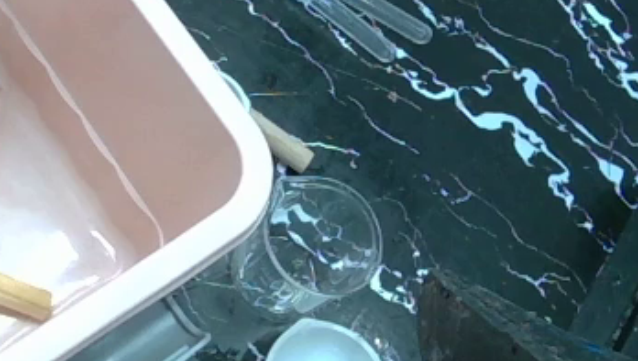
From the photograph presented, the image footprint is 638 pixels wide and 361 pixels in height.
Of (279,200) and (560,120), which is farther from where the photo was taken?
(560,120)

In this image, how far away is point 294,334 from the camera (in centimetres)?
39.6

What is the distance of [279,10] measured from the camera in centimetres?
48.9

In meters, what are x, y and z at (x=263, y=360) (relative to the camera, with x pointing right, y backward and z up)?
(-0.029, -0.406, -0.092)

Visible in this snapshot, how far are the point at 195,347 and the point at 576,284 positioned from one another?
302 millimetres

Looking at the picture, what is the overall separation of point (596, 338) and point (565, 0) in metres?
0.235

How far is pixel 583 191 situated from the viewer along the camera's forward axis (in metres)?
0.524

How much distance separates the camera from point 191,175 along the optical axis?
0.314m

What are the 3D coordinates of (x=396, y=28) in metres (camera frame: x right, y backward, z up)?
(0.047, -0.511, 0.095)

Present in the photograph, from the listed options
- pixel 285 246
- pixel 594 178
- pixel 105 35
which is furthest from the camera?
pixel 594 178

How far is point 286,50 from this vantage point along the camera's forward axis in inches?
18.92

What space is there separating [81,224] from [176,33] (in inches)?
5.74

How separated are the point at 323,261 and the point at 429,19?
0.187 m

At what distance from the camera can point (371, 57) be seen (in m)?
0.502

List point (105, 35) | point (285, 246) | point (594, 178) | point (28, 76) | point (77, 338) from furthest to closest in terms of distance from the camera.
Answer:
point (594, 178) > point (285, 246) > point (28, 76) > point (105, 35) > point (77, 338)

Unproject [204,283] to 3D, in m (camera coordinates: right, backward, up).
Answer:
(-0.060, -0.409, -0.053)

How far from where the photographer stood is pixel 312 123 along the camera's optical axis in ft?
1.539

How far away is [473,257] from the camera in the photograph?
18.76 inches

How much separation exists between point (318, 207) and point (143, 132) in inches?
5.67

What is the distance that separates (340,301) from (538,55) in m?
0.231

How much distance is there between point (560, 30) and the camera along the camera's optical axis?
1.869ft

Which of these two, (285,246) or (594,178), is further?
(594,178)

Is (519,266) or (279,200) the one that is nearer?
(279,200)
